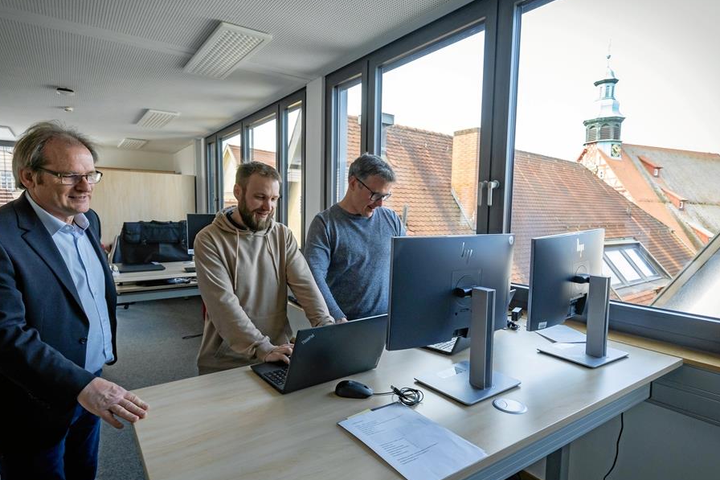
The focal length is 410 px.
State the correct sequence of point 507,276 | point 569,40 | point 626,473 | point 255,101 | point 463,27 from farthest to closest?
point 255,101 → point 463,27 → point 569,40 → point 626,473 → point 507,276

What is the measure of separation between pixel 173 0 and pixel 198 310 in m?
4.10

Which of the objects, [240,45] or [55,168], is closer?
[55,168]

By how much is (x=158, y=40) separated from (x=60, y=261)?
2.42m

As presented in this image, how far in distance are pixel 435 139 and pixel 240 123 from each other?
3644 mm

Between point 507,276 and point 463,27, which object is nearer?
point 507,276

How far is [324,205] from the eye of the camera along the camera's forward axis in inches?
153

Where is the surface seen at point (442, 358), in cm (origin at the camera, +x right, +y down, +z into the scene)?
(31, 45, 159)

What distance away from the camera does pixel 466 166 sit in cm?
265

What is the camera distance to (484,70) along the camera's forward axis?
2.47 m

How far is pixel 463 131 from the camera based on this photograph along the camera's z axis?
2669mm

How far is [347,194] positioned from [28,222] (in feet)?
4.31

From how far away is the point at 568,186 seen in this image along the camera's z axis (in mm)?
2237

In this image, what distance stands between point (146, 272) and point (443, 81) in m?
2.75

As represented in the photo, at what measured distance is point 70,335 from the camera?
124cm

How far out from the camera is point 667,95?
1.84m

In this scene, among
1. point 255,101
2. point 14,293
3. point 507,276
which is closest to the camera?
point 14,293

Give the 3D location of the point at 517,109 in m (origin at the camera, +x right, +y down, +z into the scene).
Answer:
(0.87, -0.73, 2.36)

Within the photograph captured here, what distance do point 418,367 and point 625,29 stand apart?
182 centimetres

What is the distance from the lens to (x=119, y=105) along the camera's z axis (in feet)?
16.0

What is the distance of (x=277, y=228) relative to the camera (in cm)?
179

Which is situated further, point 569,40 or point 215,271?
point 569,40

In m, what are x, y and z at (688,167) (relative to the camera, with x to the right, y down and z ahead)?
(1.37, -0.30, 1.80)
